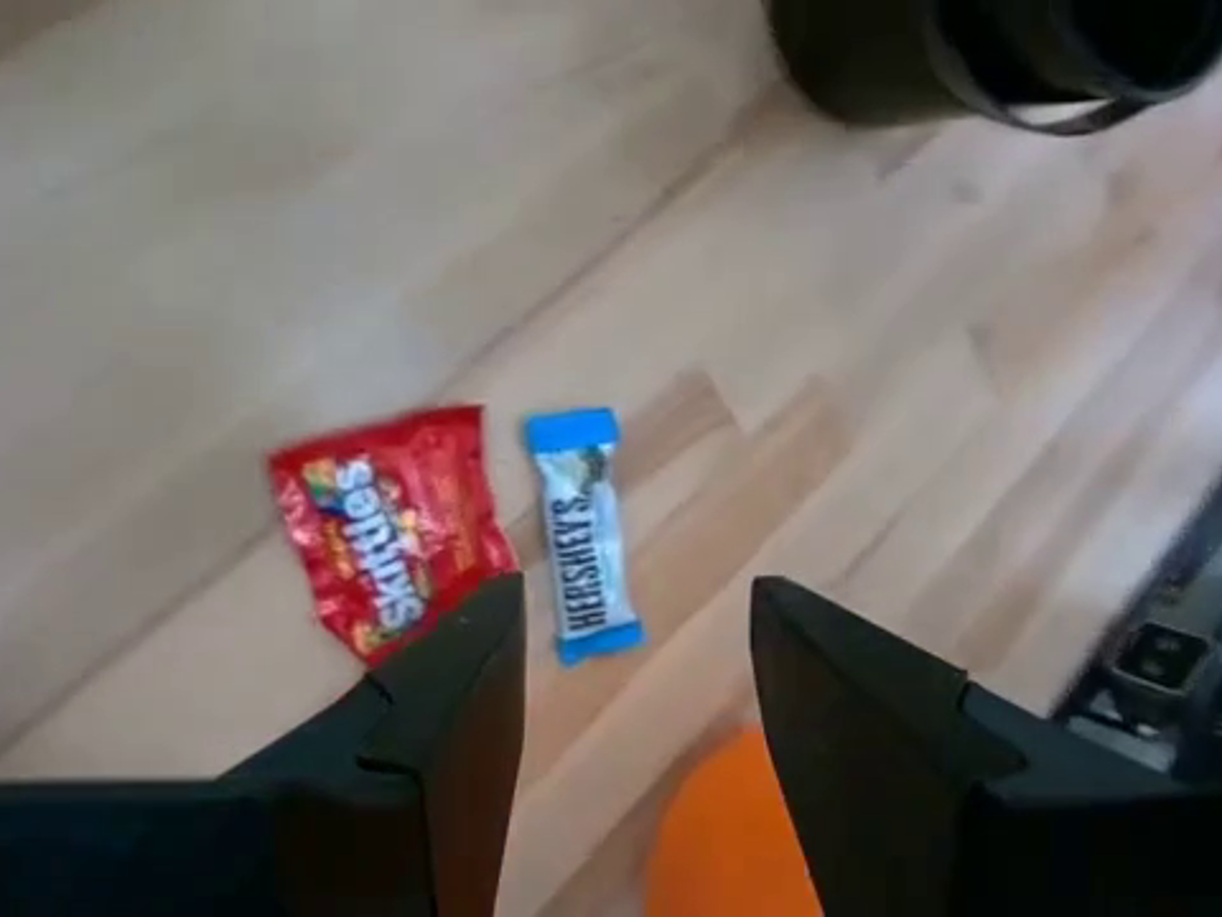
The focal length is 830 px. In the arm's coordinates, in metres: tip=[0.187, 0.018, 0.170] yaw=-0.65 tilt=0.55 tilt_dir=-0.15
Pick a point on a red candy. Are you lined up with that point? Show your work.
Red candy: at (388, 526)
Where the gripper would land: (340, 482)
Error right in the image ≈ 0.014 m
Error up in the image ≈ -0.014 m
Image right, in the arm's axes = (cos(yaw), sin(yaw)) = (cos(-0.65), sin(-0.65)) = (0.796, -0.605)
Image up, in the arm's axes = (-sin(yaw), cos(yaw)) = (0.605, 0.796)
Move = error right × image right + error up × image up = 0.014 × (0.796, -0.605) + (-0.014) × (0.605, 0.796) = (0.003, -0.020) m
New position = tip + move = (0.187, 0.018) + (0.003, -0.020) = (0.190, -0.002) m
Distance to move = √(0.003² + (-0.020)²) = 0.02022 m
Lined up (within 0.02 m)? 0.02022 ≥ 0.02, so no
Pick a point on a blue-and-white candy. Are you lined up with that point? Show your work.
Blue-and-white candy: at (584, 566)
Where the gripper would land: (340, 482)
Error right in the image ≈ 0.087 m
Error up in the image ≈ -0.035 m
Image right, in the arm's axes = (cos(yaw), sin(yaw)) = (cos(-0.65), sin(-0.65)) = (0.796, -0.605)
Image up, in the arm's axes = (-sin(yaw), cos(yaw)) = (0.605, 0.796)
Move = error right × image right + error up × image up = 0.087 × (0.796, -0.605) + (-0.035) × (0.605, 0.796) = (0.048, -0.080) m
New position = tip + move = (0.187, 0.018) + (0.048, -0.080) = (0.235, -0.062) m
Distance to move = √(0.048² + (-0.080)²) = 0.093 m
Lined up (within 0.02 m)? 0.093 ≥ 0.02, so no
